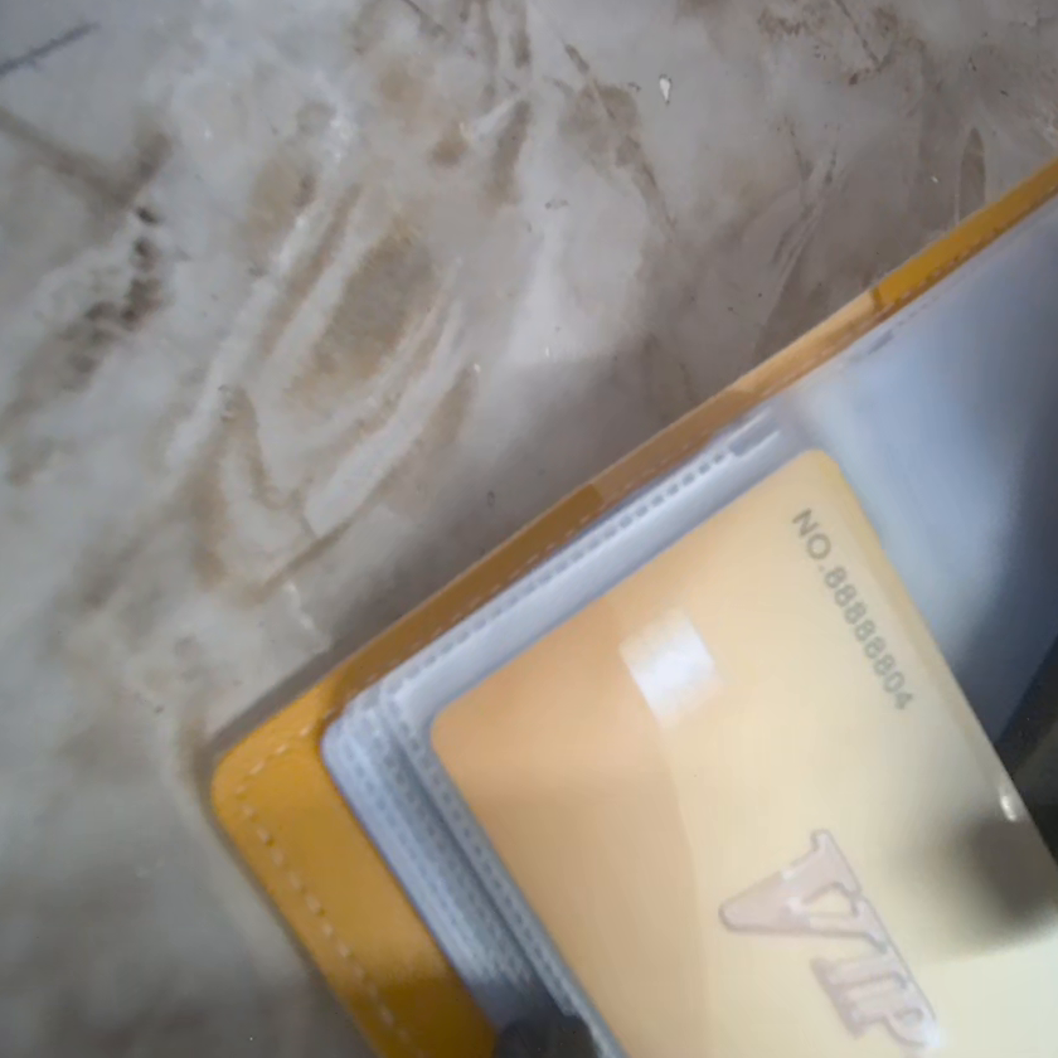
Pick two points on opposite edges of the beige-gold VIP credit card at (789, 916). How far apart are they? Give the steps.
True size ≈ 5.3 cm
Opposite edges: (610, 1030), (1006, 780)
Size in pixels = √((1006 − 610)² + (1030 − 780)²) = 468 px
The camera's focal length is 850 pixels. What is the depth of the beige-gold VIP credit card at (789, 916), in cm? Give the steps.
Depth = focal length × true size / size in pixels = 850 × 5.3 / 468 = 9.6 cm
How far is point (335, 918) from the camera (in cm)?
9.0
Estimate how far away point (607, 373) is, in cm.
12.7
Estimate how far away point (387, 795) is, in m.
0.089
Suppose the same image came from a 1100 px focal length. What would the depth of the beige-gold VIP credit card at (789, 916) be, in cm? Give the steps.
Depth = focal length × true size / size in pixels = 1100 × 5.3 / 468 = 12.5 cm
